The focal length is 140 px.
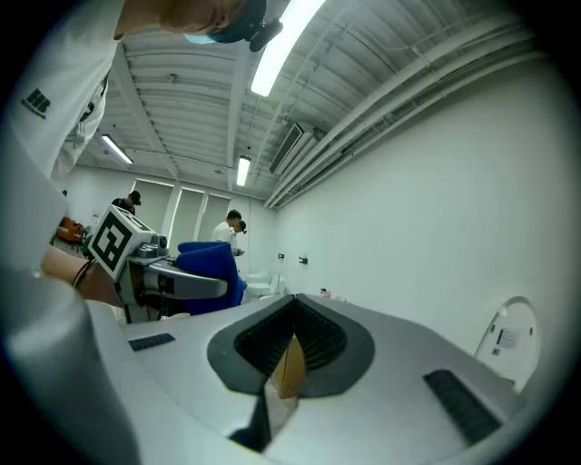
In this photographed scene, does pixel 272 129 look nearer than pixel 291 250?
Yes

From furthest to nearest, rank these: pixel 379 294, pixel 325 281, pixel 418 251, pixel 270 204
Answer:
pixel 270 204, pixel 325 281, pixel 379 294, pixel 418 251

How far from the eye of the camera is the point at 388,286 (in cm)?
101.8

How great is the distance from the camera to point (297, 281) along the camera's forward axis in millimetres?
2540

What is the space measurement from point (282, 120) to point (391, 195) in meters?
1.660

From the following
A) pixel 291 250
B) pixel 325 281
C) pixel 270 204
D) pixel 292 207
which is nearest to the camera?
pixel 325 281

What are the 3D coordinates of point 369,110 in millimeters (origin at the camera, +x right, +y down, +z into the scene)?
(861, -1338, 1132)

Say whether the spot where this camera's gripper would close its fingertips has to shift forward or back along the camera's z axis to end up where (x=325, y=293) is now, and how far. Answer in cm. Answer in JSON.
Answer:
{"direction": "forward", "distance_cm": 100.2}

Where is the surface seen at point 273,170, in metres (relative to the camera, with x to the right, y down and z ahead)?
(-0.373, -1.162, 2.576)

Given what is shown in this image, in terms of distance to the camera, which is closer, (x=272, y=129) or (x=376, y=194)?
(x=376, y=194)

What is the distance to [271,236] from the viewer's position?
14.587ft

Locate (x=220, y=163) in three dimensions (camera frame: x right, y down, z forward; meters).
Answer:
(-1.666, -1.496, 2.766)

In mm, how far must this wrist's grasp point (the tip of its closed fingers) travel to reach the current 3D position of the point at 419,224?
1289

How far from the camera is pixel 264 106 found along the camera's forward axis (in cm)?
142.3

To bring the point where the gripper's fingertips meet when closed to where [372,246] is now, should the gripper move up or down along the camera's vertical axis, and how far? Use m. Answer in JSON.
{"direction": "down", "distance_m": 0.126}

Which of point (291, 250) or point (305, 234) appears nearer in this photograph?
point (305, 234)

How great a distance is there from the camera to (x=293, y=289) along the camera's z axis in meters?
2.613

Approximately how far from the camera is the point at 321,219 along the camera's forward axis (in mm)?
2218

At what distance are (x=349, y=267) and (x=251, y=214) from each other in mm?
3609

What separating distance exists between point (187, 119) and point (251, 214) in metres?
3.147

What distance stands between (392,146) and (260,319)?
1821 millimetres

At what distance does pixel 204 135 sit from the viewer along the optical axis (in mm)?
1909

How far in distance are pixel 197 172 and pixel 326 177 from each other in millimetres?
3512

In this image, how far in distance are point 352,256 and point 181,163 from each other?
14.174 feet

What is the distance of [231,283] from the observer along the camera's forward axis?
17.0 cm

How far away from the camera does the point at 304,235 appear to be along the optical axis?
8.683ft

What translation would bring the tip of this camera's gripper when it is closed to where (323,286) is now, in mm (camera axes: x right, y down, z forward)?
(446, 763, 1722)
